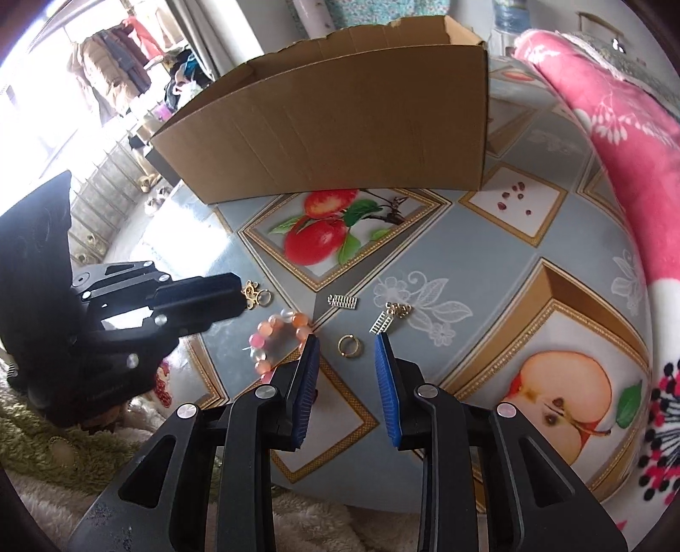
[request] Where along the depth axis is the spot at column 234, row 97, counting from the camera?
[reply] 13.2 cm.
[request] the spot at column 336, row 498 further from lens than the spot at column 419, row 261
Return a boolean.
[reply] False
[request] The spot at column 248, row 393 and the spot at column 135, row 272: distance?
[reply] 12.8 cm.
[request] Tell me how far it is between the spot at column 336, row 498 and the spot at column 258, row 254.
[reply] 18.3 cm.
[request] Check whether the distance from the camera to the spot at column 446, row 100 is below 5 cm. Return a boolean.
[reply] False
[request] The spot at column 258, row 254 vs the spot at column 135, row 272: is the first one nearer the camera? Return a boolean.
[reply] False
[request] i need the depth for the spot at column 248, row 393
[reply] 7.5 cm.
